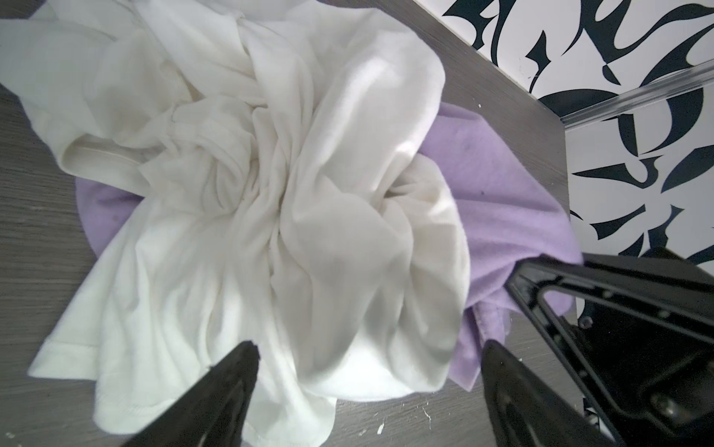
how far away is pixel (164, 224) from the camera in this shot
About 174 mm

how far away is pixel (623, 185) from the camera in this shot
About 631 mm

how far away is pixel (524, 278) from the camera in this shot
About 100 mm

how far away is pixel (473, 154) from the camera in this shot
About 115 mm

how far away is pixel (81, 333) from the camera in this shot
About 178 mm

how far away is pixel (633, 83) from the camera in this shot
About 607 mm

